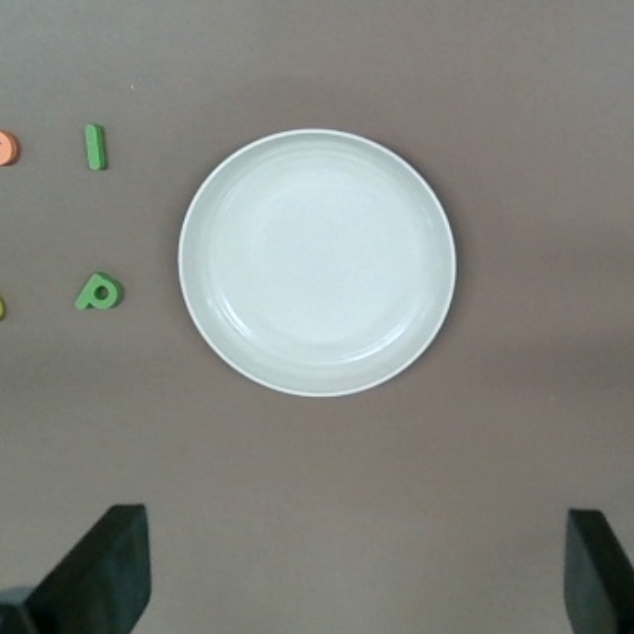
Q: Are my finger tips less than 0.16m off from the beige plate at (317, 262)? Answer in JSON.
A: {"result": false}
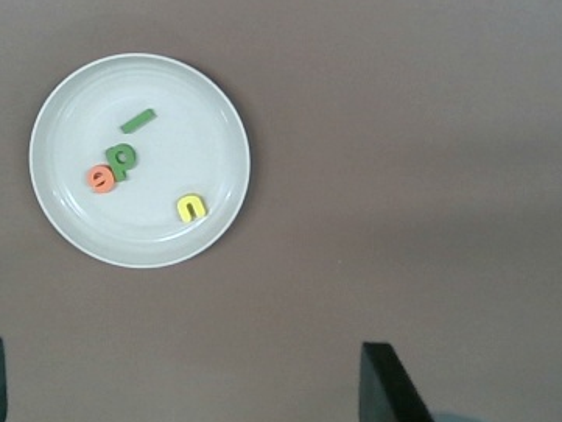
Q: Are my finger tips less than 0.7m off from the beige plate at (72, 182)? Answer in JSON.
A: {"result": true}
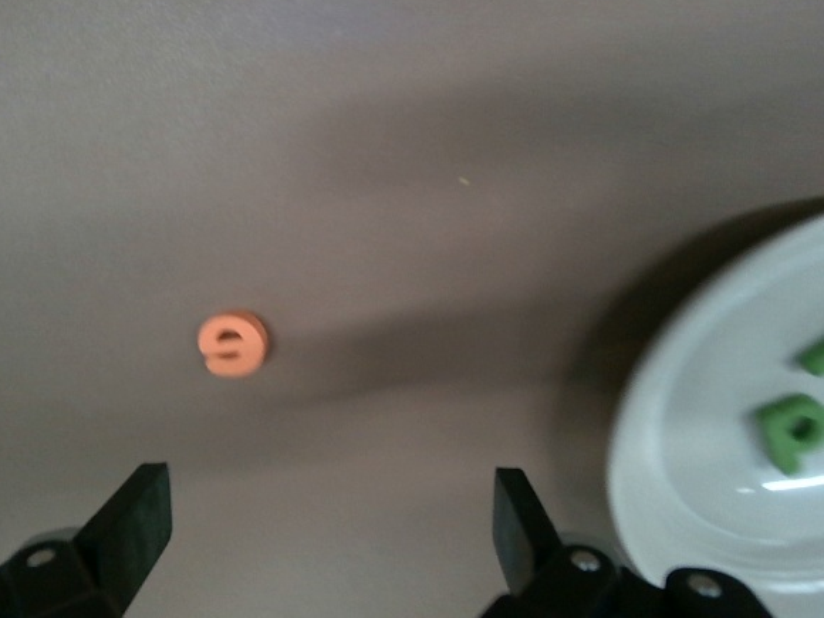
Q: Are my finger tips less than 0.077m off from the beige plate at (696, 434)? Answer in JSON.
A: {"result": false}
